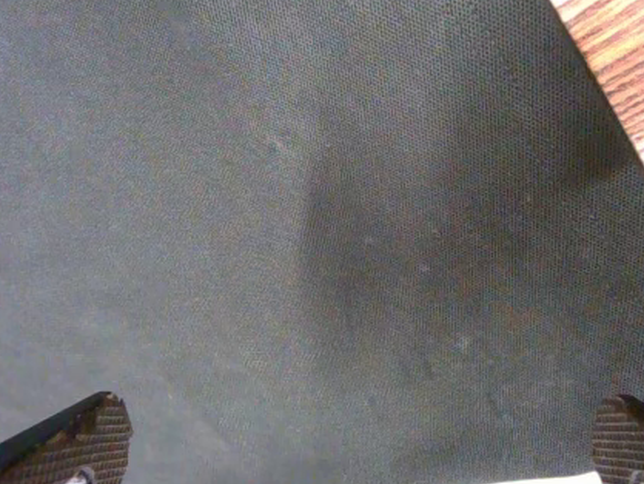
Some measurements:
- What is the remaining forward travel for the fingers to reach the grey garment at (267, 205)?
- 7.8 cm
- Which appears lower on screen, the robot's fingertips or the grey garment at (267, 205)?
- the robot's fingertips
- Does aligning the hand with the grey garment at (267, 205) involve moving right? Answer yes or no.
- no
